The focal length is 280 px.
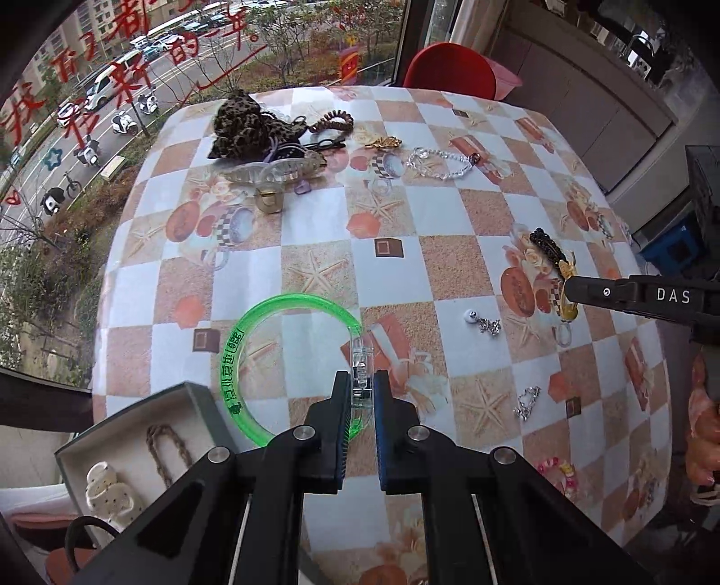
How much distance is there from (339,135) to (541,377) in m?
0.35

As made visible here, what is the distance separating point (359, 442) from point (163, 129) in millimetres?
515

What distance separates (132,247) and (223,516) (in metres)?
0.30

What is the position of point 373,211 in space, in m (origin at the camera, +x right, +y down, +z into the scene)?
(0.010, -0.093, 0.259)

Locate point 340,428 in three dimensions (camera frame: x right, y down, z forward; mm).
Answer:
(-7, 38, 82)

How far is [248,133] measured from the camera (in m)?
0.24

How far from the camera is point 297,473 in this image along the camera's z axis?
0.206 ft

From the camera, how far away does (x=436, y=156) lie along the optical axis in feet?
0.98

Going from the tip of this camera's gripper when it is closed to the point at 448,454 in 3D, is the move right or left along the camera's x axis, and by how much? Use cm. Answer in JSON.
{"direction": "right", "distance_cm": 2.4}

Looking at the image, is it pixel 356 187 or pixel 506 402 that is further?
pixel 356 187

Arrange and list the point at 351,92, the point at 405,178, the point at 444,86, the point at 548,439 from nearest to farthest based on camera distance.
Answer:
the point at 548,439, the point at 405,178, the point at 351,92, the point at 444,86

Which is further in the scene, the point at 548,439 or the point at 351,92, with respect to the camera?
the point at 351,92

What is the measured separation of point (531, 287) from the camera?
0.25m

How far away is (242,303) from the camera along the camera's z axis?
0.22 m

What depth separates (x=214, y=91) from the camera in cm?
151.1

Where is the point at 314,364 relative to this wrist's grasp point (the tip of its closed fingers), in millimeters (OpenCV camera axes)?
(-37, 9, 76)

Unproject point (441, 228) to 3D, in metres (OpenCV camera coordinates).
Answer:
(0.078, -0.078, 0.260)

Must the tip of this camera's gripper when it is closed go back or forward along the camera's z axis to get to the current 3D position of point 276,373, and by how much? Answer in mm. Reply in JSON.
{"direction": "forward", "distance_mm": 71}

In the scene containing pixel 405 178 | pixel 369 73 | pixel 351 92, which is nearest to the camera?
pixel 405 178

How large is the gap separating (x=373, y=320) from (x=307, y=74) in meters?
2.15

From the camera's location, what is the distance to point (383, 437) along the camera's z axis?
79mm

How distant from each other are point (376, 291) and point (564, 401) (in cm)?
21.7

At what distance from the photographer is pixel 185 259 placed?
22.2cm

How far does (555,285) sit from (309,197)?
0.28 meters

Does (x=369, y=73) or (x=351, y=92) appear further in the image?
(x=369, y=73)

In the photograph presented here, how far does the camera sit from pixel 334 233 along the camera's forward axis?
0.25 metres

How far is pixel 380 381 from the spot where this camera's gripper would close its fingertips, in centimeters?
2.3
